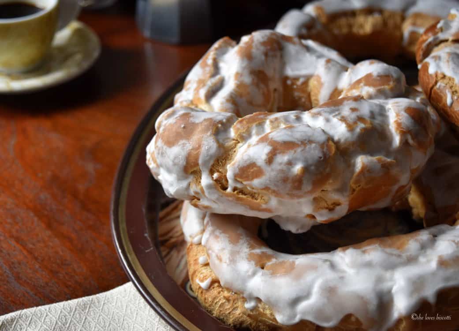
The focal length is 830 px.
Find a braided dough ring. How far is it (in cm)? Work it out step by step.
Location: (291, 141)
Opposite edges: (158, 133), (434, 133)
Size in pixels = 434 - 158 = 276 px
Actual size ≈ 12.0 cm
Distance = focal length · actual size / size in pixels = 830 · 12.0 / 276 = 36.1 cm
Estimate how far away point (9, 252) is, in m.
0.43
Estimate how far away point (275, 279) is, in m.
0.34
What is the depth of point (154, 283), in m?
0.38
